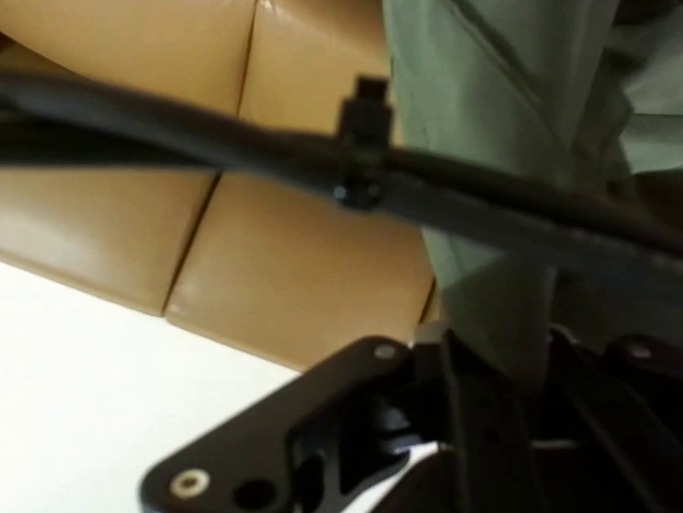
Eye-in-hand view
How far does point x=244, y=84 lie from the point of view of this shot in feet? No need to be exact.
about 4 ft
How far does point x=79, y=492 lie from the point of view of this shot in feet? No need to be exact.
about 5 ft
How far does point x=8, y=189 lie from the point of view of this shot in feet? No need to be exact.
about 4 ft
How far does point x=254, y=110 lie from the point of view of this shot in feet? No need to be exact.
about 4 ft
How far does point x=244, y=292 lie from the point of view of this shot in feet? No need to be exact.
about 4 ft
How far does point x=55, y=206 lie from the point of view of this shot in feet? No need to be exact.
about 4 ft
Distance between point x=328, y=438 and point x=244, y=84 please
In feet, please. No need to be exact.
about 4 ft
